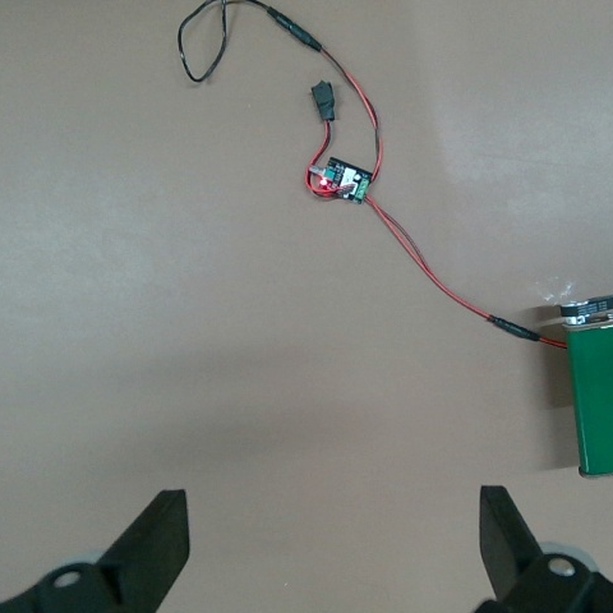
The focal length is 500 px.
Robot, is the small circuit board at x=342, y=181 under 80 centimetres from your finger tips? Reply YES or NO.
YES
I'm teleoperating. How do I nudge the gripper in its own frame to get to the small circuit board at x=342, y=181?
left by 1.7 centimetres, up by 16.8 centimetres and forward by 37.7 centimetres
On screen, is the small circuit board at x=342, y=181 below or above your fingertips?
above
